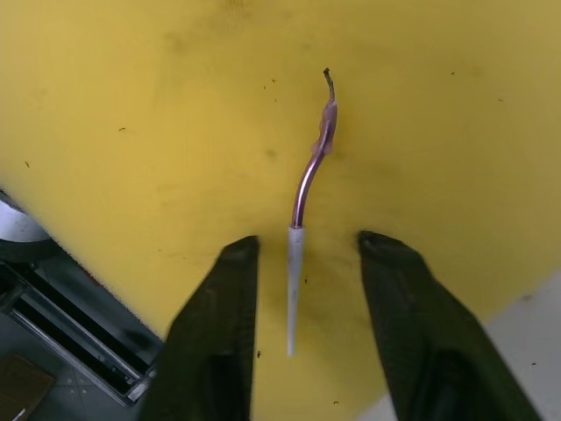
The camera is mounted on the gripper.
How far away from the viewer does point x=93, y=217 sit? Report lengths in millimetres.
102 mm

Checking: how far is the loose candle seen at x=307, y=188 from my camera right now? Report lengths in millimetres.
93 mm

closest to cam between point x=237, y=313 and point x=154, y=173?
point x=237, y=313

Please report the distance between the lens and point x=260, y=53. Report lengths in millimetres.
87 mm

